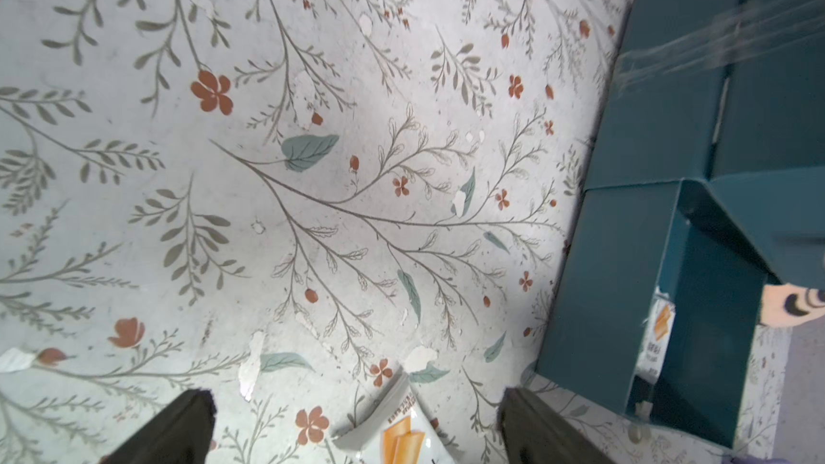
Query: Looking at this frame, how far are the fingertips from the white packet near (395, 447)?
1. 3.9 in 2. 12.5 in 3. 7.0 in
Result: 1. 3.9 in
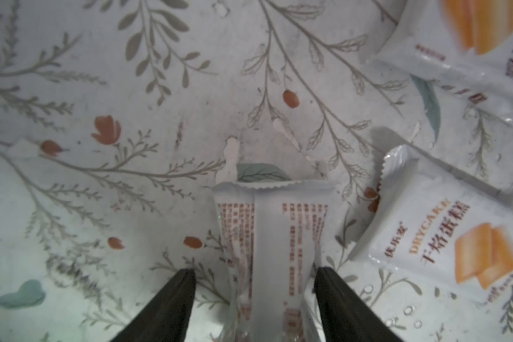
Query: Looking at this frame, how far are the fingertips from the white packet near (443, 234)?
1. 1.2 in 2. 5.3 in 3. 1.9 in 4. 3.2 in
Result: 4. 3.2 in
